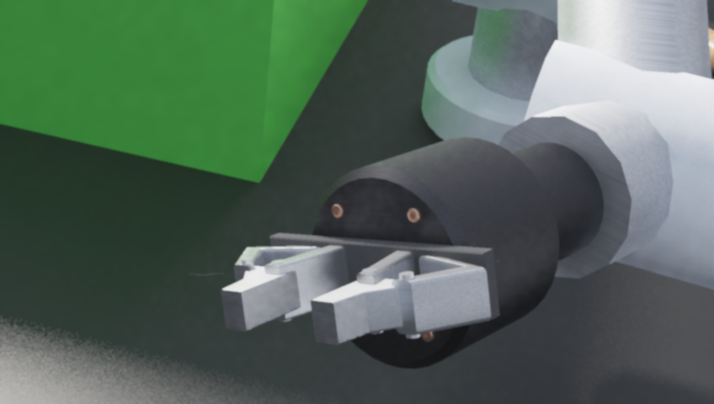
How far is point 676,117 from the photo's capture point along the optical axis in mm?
547

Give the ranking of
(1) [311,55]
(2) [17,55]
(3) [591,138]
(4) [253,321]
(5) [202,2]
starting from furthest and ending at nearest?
(1) [311,55]
(2) [17,55]
(5) [202,2]
(3) [591,138]
(4) [253,321]

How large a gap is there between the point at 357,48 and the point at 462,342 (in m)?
0.470

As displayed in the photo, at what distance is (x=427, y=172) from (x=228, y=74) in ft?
0.921

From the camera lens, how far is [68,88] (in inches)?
28.83

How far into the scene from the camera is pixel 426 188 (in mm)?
435

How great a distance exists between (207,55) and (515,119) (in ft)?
0.608

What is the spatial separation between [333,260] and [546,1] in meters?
0.330

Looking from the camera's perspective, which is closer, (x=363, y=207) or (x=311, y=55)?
(x=363, y=207)

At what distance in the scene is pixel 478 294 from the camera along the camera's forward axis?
407mm

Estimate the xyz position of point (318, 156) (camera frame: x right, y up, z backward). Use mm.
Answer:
(-23, 27, -765)

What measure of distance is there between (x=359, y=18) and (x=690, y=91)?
0.405 metres

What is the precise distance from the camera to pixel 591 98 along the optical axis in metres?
0.554

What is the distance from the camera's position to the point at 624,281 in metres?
0.693

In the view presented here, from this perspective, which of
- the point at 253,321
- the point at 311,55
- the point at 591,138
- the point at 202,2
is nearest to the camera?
the point at 253,321

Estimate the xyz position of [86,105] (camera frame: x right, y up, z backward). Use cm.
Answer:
(-15.3, 5.5, -73.5)

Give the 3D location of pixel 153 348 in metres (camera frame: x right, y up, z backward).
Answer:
(-0.095, -0.069, -0.607)

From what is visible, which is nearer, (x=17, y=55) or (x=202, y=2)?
(x=202, y=2)

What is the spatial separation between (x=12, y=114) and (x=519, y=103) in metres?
0.296

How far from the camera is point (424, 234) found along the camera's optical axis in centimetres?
43.6

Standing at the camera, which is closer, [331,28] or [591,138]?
[591,138]

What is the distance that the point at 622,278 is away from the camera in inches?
27.39

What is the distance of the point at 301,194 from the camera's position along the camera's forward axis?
28.70 inches
